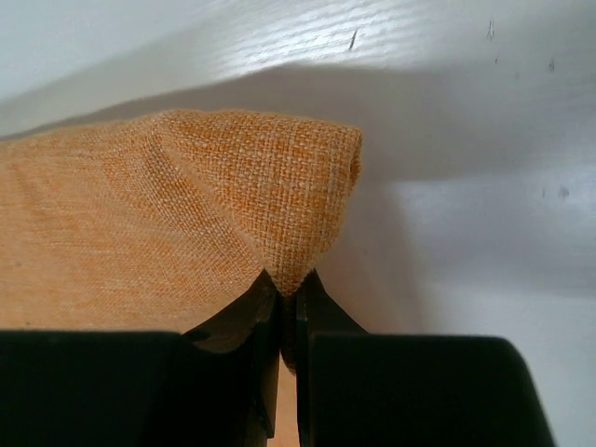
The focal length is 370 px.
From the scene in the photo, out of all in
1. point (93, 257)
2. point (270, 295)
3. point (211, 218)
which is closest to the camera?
point (270, 295)

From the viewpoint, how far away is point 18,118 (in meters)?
0.212

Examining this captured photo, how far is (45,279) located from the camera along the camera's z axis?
215 mm

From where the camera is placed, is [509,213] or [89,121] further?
[89,121]

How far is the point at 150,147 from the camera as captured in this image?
0.458 feet

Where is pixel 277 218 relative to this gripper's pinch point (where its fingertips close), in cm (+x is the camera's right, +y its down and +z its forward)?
(-0.3, -2.0, -3.4)

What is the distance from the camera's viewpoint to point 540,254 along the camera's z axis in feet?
0.478

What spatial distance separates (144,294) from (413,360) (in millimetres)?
183

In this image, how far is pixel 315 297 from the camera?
0.329 feet

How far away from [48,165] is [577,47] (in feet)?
0.699

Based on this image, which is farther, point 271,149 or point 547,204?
point 547,204

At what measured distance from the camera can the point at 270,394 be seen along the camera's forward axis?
0.078m

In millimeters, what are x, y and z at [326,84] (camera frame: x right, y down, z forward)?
(8, -52, 139)

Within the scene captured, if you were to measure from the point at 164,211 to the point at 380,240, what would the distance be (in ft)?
0.311

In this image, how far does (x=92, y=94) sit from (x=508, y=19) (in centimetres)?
18.4

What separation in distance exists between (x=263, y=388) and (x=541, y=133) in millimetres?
122

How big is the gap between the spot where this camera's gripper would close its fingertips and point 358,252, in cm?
3.9

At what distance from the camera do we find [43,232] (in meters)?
0.196

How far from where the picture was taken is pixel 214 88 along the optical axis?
15.5 centimetres

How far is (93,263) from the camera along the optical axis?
0.194 meters

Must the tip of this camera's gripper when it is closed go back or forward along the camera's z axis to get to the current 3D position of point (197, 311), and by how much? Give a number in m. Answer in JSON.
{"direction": "forward", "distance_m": 0.030}

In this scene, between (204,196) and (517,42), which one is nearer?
(517,42)

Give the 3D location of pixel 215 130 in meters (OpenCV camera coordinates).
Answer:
(-0.030, -0.030, 0.123)

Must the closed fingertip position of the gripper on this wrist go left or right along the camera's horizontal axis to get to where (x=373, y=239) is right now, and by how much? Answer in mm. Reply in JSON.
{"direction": "right", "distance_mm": 37}

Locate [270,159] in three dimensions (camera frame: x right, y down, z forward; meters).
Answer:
(-0.011, -0.019, 0.114)

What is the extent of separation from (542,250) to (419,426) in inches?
5.69

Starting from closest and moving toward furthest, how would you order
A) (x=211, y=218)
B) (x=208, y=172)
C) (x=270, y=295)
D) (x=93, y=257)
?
(x=270, y=295), (x=208, y=172), (x=211, y=218), (x=93, y=257)
